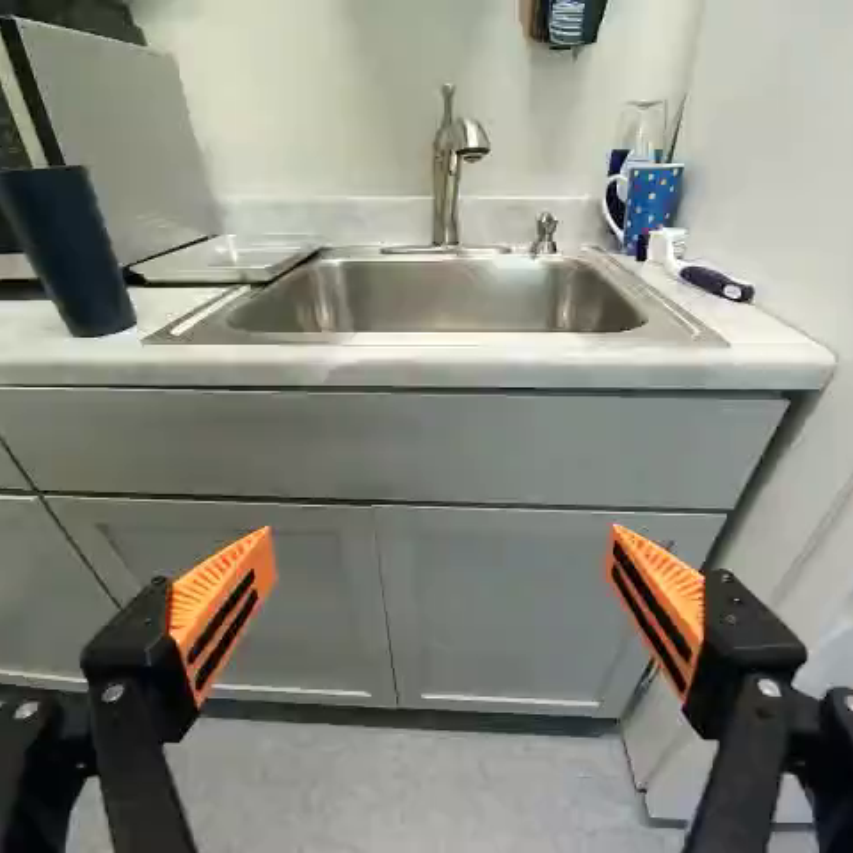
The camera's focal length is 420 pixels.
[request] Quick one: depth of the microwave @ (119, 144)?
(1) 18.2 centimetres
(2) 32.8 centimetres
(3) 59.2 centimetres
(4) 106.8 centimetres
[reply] 3
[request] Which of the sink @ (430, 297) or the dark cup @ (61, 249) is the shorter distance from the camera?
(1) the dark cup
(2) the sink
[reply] 1
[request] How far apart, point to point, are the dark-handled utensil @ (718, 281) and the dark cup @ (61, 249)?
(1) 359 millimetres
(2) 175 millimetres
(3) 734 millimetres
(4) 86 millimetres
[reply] 3
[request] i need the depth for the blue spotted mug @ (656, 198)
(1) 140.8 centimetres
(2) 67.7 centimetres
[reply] 2
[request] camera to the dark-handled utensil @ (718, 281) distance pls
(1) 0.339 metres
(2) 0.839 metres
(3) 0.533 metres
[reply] 3
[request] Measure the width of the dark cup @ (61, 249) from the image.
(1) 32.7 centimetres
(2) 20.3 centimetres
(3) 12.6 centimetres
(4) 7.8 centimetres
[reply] 4
